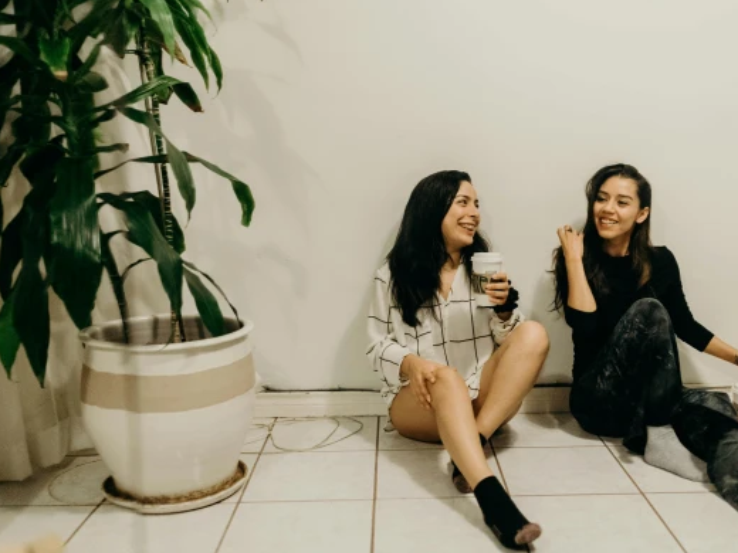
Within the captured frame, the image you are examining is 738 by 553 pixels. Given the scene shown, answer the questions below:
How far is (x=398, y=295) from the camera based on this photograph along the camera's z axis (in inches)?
79.0

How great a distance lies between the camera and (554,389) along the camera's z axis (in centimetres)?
228

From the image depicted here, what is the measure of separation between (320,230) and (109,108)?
2.54 ft

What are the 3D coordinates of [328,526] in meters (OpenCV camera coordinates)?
(-0.09, 0.58, 1.63)

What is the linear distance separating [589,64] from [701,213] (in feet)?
1.98

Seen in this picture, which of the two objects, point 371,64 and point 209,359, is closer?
point 209,359

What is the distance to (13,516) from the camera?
1761mm

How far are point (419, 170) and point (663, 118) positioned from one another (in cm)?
79

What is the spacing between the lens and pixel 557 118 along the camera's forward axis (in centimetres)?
216

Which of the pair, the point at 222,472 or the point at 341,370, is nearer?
the point at 222,472

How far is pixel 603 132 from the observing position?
7.08 ft

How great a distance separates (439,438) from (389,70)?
1126 mm

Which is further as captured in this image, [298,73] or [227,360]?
[298,73]

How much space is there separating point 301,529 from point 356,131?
118 cm

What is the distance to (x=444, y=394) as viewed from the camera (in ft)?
5.60

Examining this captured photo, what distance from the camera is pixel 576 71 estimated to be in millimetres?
2132

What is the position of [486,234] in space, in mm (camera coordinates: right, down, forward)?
(375, -134, 2210)

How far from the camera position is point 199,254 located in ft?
7.40

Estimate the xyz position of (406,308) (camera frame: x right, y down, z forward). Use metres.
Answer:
(0.11, 0.09, 2.00)

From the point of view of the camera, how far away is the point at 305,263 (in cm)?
226

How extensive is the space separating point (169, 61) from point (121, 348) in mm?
970
